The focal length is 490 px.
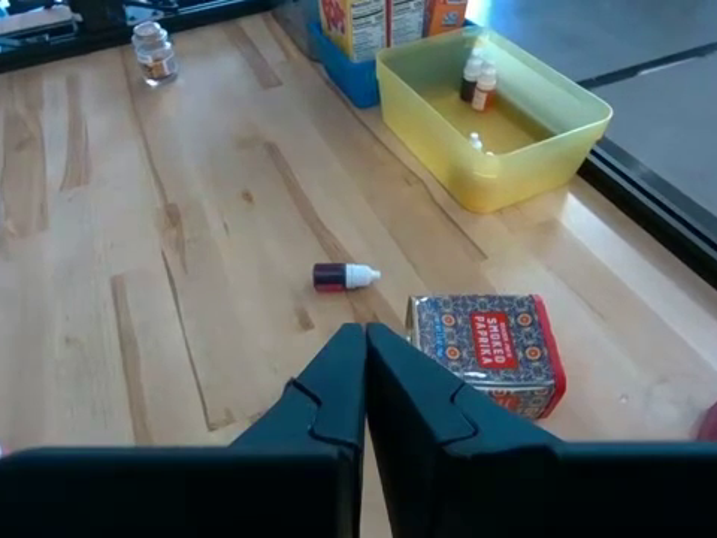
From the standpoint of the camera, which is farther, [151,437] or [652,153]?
[652,153]

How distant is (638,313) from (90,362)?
0.38 metres

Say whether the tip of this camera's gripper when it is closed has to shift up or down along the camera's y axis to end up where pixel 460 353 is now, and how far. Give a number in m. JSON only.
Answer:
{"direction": "down", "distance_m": 0.029}

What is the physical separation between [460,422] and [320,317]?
28.5 cm

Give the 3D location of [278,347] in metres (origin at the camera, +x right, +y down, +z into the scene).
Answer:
(-0.055, 0.054, 0.331)

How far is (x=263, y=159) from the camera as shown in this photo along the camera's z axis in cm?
46.2

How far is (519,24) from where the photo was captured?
2444 mm

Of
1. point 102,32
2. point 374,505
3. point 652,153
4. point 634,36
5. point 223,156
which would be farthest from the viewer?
point 634,36

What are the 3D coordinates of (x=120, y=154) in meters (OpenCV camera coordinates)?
(-0.239, -0.114, 0.469)

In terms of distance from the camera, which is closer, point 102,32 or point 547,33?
point 102,32

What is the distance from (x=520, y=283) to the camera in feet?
1.20

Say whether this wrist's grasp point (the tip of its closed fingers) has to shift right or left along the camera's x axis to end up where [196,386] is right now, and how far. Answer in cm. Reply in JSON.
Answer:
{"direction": "left", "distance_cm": 10.9}

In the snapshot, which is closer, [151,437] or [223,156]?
[151,437]

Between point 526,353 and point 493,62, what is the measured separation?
32.4cm

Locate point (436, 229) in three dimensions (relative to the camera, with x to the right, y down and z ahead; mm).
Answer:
(63, -32, 402)

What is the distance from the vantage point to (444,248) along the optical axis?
389 millimetres

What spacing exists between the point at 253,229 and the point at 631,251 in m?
0.30

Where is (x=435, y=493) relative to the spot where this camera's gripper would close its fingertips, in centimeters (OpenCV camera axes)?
(0.7, 1.1, -4.5)

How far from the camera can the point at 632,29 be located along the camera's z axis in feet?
7.88

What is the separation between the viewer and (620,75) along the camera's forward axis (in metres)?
2.14

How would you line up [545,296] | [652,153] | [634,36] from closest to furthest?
[545,296] → [652,153] → [634,36]

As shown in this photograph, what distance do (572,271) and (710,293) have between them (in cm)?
9.3

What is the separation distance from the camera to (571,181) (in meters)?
0.44

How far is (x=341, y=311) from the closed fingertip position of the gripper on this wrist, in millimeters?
241

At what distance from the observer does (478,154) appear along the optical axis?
1.175ft

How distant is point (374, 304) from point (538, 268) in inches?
5.05

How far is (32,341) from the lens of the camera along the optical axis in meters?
0.33
